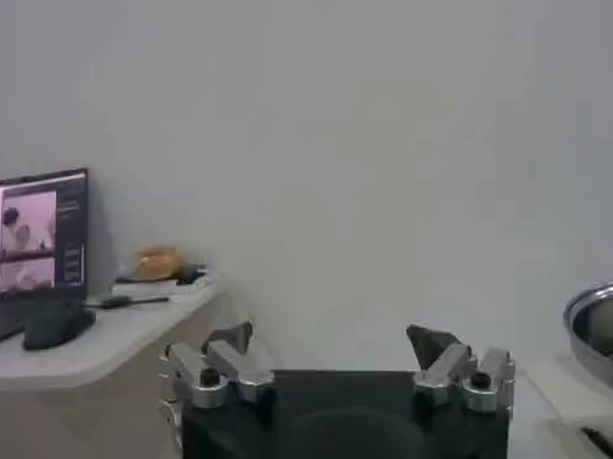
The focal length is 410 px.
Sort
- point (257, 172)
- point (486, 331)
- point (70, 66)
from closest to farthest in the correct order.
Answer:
point (486, 331) → point (257, 172) → point (70, 66)

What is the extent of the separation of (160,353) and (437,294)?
0.557m

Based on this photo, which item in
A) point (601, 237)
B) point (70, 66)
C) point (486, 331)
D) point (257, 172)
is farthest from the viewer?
point (70, 66)

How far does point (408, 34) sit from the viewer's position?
64.8 centimetres

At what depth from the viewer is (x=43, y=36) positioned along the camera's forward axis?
2.710 ft

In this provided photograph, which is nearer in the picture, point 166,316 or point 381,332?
point 166,316

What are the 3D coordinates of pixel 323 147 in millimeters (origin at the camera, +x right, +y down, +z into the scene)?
(30, -140, 709)

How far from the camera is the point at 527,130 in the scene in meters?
0.619

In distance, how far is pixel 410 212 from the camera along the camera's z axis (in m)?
0.684

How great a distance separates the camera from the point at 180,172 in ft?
2.571

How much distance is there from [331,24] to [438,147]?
0.887 ft

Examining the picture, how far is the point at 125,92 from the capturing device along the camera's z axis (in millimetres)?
795

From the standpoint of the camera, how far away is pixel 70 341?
556 millimetres

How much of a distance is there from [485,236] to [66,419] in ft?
3.177

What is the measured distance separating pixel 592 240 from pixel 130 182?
81.2 centimetres

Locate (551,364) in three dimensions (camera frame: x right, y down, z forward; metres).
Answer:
(0.198, 0.110, 0.328)

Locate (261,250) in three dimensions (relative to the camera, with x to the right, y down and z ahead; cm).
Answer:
(-8.2, 3.8, 75.9)

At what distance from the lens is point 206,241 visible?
0.784 metres

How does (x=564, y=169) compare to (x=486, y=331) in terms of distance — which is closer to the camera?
(x=564, y=169)

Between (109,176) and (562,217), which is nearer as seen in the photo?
(562,217)

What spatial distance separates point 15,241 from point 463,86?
34.65 inches

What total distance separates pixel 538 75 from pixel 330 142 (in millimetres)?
332

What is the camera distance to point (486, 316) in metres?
0.671
